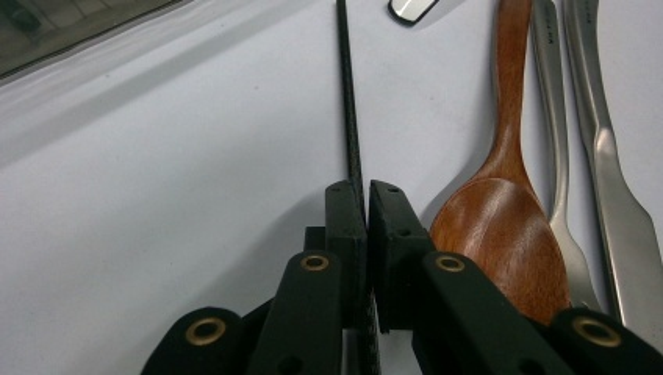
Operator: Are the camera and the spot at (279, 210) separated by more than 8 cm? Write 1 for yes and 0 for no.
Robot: 1
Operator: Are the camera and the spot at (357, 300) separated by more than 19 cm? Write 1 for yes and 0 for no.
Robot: 0
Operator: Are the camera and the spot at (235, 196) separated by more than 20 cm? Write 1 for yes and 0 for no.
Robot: 0
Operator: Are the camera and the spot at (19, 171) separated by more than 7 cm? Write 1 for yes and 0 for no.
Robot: 1
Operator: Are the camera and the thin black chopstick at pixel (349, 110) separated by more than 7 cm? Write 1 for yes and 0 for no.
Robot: 1
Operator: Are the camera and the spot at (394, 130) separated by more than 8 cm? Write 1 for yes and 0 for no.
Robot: 1
